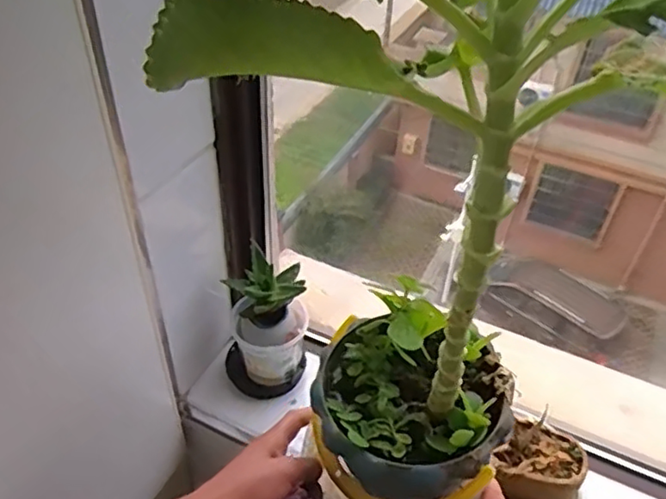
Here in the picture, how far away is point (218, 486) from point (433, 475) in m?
0.157

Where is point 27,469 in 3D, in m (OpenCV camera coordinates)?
(-0.308, 0.222, 0.617)

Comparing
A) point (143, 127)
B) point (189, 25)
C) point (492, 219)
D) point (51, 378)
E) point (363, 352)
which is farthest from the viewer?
point (51, 378)

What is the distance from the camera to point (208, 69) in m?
0.263

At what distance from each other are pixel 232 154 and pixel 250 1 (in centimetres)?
37.0

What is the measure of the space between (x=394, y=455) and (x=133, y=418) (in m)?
0.353

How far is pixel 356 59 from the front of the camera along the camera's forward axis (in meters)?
0.269

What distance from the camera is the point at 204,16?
0.828ft

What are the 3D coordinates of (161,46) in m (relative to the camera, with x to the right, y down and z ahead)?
(-0.067, -0.079, 0.237)

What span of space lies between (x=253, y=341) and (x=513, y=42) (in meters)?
0.493

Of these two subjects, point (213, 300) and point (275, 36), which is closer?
point (275, 36)

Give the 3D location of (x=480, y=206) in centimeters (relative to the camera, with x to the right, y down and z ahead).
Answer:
(7.5, -2.2, 31.1)

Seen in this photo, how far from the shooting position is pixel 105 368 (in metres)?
0.646

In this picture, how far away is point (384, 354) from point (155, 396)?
327 mm

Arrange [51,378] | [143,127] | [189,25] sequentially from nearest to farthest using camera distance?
[189,25]
[143,127]
[51,378]

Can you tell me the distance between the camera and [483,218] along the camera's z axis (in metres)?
0.313

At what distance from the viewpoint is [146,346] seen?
2.180ft

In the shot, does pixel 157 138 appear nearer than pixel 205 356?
Yes

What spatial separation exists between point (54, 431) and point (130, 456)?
9.3 cm

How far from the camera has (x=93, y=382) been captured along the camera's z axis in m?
0.641

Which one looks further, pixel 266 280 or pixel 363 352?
pixel 266 280

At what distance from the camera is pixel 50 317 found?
0.579 metres

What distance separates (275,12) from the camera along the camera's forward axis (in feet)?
0.844
